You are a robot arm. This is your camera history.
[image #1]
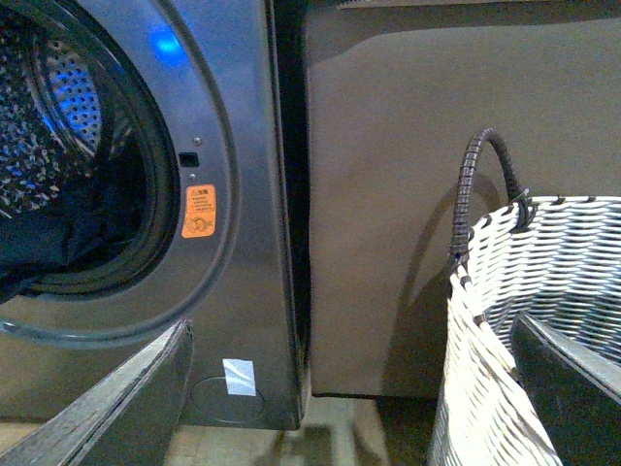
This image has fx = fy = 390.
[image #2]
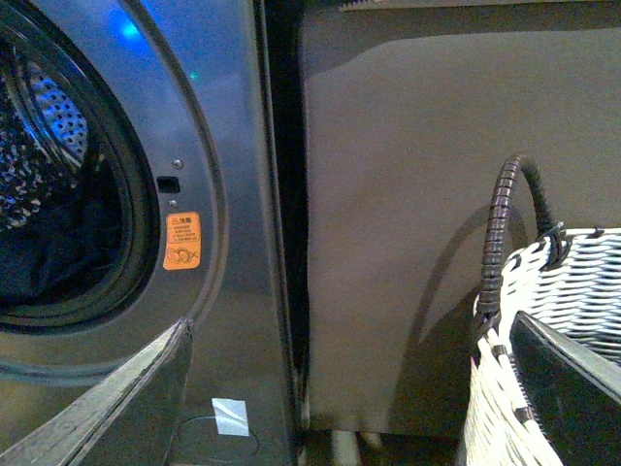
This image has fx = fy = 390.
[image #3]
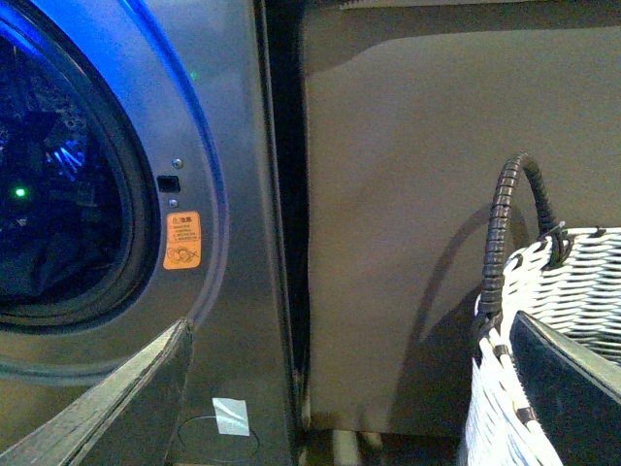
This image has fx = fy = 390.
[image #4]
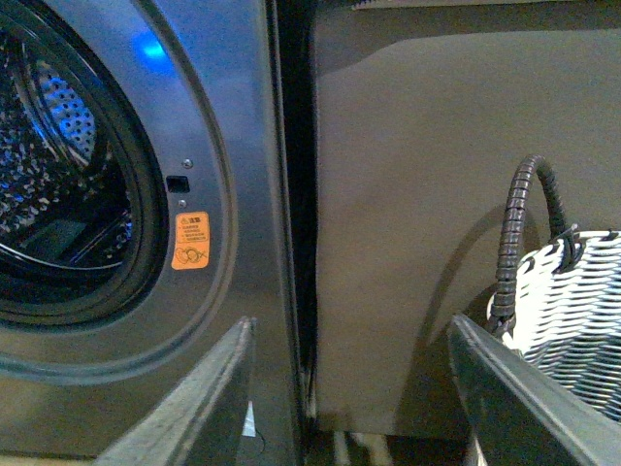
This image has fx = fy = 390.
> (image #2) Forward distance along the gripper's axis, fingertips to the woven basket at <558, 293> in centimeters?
19.7 cm.
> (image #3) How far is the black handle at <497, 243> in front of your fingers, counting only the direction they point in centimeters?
10.5 cm.
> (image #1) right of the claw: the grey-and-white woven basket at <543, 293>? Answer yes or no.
Yes.
